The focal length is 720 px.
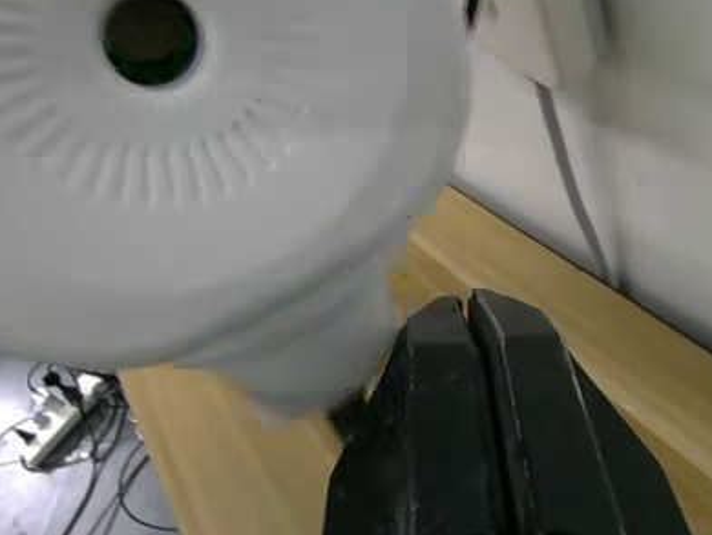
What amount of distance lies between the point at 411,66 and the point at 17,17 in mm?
35

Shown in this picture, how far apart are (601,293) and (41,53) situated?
0.39m

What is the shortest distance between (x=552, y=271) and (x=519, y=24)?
7.34 inches

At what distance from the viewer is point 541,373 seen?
7.1 centimetres

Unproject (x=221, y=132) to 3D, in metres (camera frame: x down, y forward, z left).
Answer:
(-0.012, 0.066, 0.012)

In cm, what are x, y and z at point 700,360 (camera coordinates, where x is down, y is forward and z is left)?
(4.9, 36.1, -17.9)

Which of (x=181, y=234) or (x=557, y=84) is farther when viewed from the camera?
(x=557, y=84)

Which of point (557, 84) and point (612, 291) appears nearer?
point (557, 84)

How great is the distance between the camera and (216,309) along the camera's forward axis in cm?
6.8

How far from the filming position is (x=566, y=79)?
295 mm

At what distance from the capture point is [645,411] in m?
0.35

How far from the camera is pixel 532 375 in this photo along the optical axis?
0.07m

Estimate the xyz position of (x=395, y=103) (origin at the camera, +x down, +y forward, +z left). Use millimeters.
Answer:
(-15, 66, -4)

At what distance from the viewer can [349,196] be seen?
66mm

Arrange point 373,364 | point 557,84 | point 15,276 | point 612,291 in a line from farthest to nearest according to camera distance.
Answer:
point 612,291 → point 557,84 → point 373,364 → point 15,276

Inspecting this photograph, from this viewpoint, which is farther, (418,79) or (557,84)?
(557,84)

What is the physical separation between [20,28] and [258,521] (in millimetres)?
378

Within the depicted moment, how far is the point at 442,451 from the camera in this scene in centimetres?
6.3

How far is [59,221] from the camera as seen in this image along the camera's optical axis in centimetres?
6.5

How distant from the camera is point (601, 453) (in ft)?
0.21

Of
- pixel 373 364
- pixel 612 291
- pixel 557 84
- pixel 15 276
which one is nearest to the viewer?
pixel 15 276
